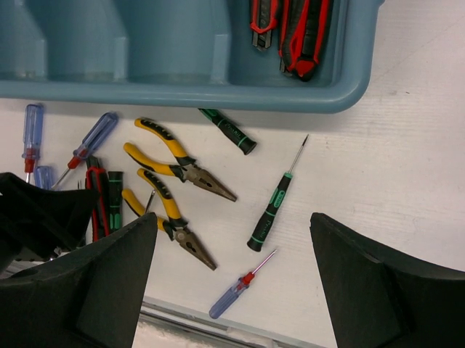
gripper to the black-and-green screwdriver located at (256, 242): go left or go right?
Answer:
Right.
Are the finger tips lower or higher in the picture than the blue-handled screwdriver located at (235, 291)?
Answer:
Higher.
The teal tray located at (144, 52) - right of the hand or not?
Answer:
No.
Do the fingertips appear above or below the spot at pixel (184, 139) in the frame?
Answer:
Below.
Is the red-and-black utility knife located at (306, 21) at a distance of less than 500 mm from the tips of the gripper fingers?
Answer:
Yes.
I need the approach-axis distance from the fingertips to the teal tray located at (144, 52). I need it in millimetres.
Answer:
About 254 mm.
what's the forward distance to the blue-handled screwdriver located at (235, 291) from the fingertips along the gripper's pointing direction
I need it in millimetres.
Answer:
About 46 mm.
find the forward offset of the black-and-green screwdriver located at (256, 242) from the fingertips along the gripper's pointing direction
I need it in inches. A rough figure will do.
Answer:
About 3 in.
